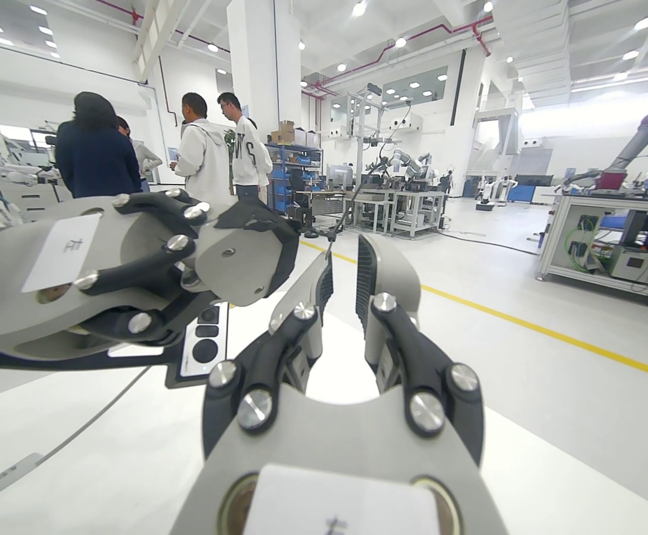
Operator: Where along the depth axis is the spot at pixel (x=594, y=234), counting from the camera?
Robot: roughly 2.25 m
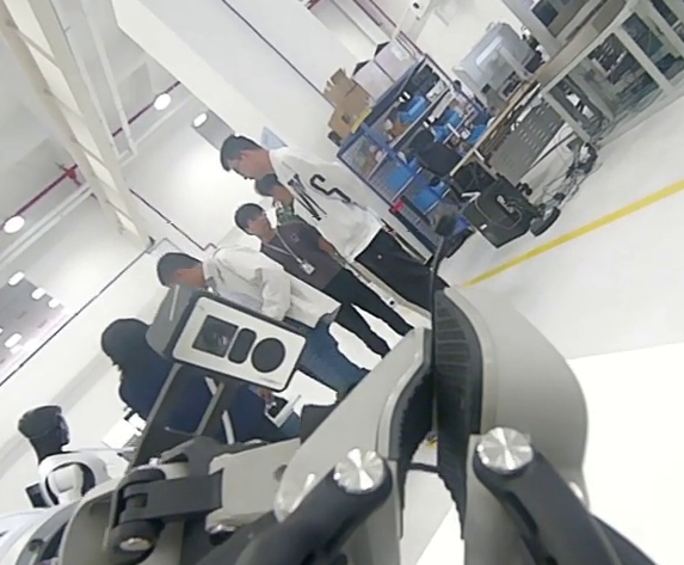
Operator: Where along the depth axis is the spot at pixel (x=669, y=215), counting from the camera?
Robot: roughly 2.25 m
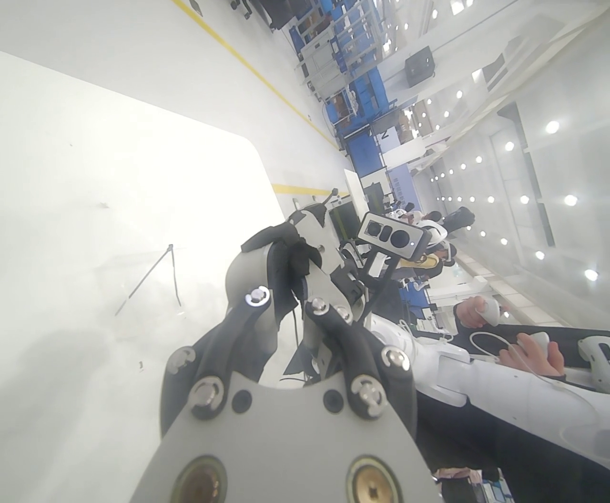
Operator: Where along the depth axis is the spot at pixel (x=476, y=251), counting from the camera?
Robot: roughly 7.06 m
